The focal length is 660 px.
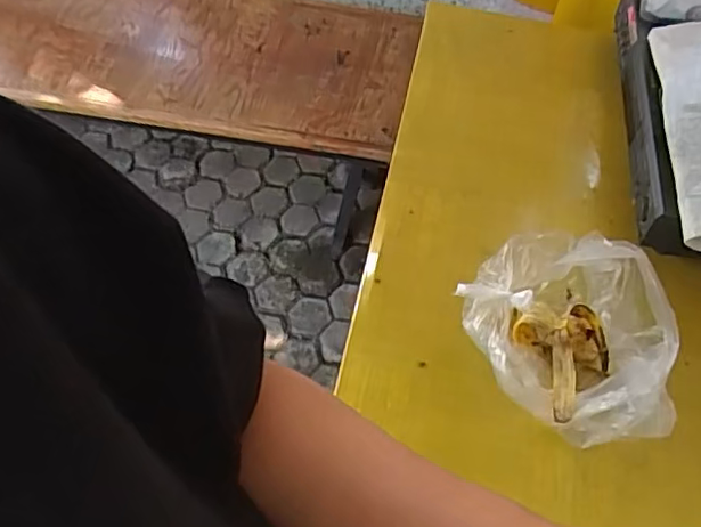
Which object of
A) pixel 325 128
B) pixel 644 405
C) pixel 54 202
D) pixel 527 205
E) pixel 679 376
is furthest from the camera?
pixel 325 128

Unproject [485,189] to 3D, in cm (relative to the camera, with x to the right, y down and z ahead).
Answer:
(17.0, -9.2, 81.0)

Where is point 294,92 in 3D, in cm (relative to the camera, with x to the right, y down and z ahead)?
(-10.5, -33.3, 128.4)

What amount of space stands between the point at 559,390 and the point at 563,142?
36.9 centimetres

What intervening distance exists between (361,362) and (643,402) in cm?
28.2

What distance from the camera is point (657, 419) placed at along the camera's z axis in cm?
61.9

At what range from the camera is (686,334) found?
0.705 metres

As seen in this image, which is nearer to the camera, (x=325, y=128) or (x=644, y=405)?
(x=644, y=405)

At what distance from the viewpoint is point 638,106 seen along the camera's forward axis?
808 millimetres

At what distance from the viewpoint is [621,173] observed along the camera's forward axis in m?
0.841

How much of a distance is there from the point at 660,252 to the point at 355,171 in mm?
1125

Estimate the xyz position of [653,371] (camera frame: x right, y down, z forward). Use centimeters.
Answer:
(27.9, 9.9, 59.2)

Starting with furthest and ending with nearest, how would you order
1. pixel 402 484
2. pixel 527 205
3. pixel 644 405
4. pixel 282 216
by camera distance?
pixel 282 216 → pixel 527 205 → pixel 644 405 → pixel 402 484

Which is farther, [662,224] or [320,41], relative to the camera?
[320,41]

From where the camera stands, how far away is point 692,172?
0.652 meters

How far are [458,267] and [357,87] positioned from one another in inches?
26.19

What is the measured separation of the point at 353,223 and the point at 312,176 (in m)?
0.178

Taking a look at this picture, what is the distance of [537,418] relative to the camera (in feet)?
2.168

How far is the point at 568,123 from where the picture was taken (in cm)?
89.6

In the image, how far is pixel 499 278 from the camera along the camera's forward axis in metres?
0.663

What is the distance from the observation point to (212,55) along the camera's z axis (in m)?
1.323

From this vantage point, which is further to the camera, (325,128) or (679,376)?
(325,128)

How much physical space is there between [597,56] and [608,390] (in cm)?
57.3
